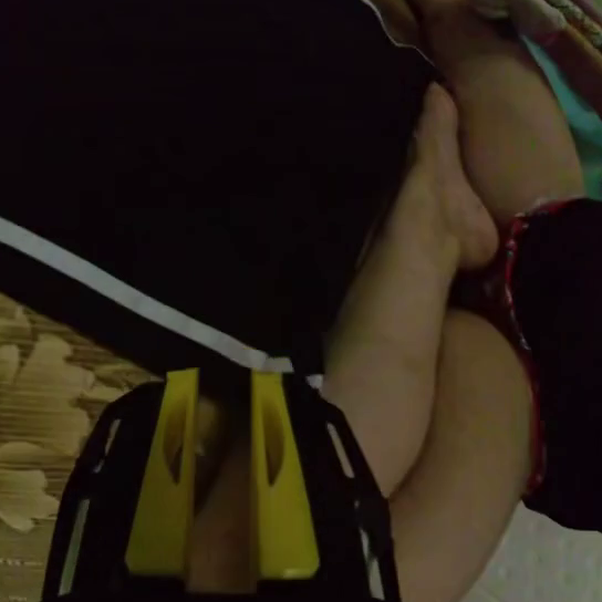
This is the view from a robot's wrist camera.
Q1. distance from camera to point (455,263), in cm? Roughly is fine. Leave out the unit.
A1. 35

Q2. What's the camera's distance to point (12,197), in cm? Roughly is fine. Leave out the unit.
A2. 14

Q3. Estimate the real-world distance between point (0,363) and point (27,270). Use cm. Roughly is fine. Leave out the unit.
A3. 6

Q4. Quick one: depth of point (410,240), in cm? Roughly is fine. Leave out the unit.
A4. 32

